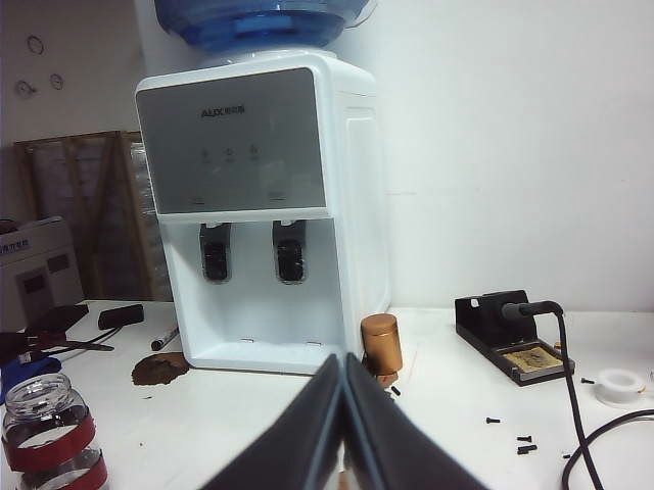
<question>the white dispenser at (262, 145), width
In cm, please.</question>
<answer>About 32.0 cm across.</answer>
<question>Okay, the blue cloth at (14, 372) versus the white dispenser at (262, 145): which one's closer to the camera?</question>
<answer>The white dispenser is closer.</answer>
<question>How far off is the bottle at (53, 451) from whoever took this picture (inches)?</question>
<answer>About 14.3 in from the camera.</answer>
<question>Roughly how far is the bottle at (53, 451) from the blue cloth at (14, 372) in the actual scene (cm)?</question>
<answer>Roughly 36.5 cm.</answer>
